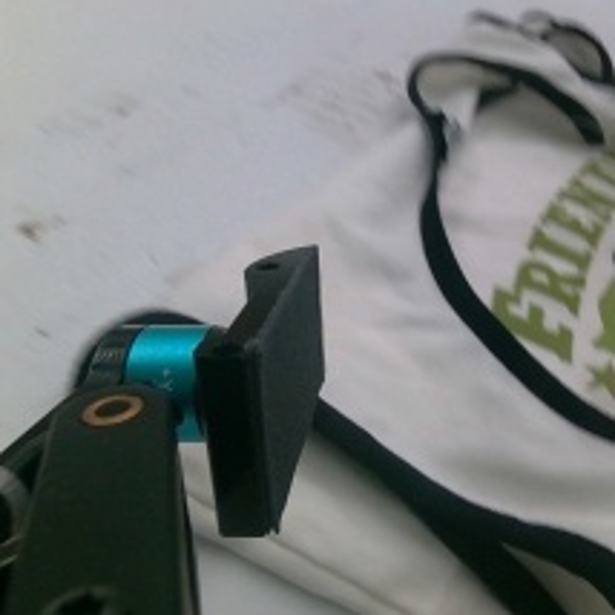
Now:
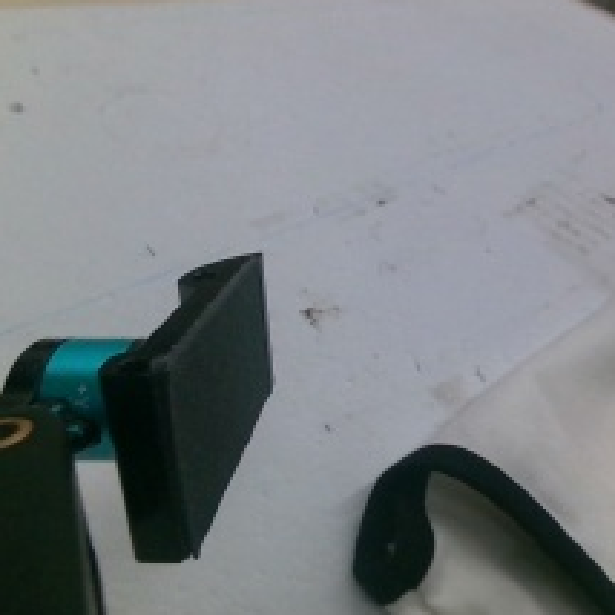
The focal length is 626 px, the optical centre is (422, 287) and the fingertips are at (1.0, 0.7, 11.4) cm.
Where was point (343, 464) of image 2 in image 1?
[60, 365]
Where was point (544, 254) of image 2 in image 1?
[304, 136]
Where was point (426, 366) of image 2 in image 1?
[163, 258]
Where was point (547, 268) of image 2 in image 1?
[305, 148]
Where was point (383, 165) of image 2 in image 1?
[127, 74]
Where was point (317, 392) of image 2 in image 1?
[32, 301]
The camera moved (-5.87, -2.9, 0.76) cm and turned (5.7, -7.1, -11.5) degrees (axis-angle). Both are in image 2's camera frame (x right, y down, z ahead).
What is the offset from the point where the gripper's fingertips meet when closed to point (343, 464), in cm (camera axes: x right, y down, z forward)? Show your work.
Match in image 1: (60, 365)
Lens distortion: small
With the camera's turn undone = (60, 365) rotated by (-5.7, 7.1, 11.5) degrees = (140, 359)
Shift in x = 140 - 343 = -203 px
Pixels from centre = 140 - 422 = -282 px
Depth = (focal length * move right - pixels from centre * move ahead) / shift = (626 * (-5.87) - (-282) * 0.76) / (-203) = (-3674.62 - (-214.32)) / (-203) = -3460.3 / (-203) = 17.0 cm
Right of the camera = (x - centre x) * depth / focal length = (343 - 422) * 17.0 / 626 = -2.1 cm
Down from the camera = (y - centre y) * depth / focal length = (464 - 287) * 17.0 / 626 = 4.8 cm
Offset = (right, down, depth) - fingertips = (-2.1, 4.8, 17.0) - (1.0, 0.7, 11.4) = (-3.1, 4.1, 5.6) cm
Would closing now pinch that exact spot? no
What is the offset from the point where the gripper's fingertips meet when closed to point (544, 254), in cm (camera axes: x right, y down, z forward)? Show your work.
Match in image 1: (304, 136)
Lens distortion: small
With the camera's turn undone = (304, 136) rotated by (-5.7, 7.1, 11.5) degrees = (409, 190)
Shift in x = 409 - 544 = -135 px
Pixels from centre = 409 - 422 = -13 px
Depth = (focal length * move right - pixels from centre * move ahead) / shift = (626 * (-5.87) - (-13) * 0.76) / (-135) = (-3674.62 - (-9.88)) / (-135) = -3664.74 / (-135) = 27.1 cm
Right of the camera = (x - centre x) * depth / focal length = (544 - 422) * 27.1 / 626 = 5.3 cm
Down from the camera = (y - centre y) * depth / focal length = (254 - 287) * 27.1 / 626 = -1.4 cm
Offset = (right, down, depth) - fingertips = (5.3, -1.4, 27.1) - (1.0, 0.7, 11.4) = (4.3, -2.1, 15.7) cm
Would closing now pinch that exact spot? no
